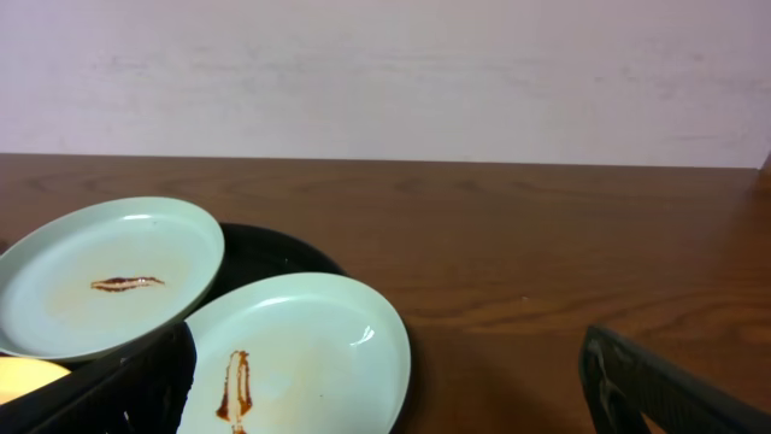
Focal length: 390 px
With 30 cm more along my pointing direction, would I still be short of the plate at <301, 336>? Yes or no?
No
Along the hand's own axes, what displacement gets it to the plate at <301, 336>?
You'd move 6.0 cm to the left, 12.8 cm down and 15.0 cm forward.
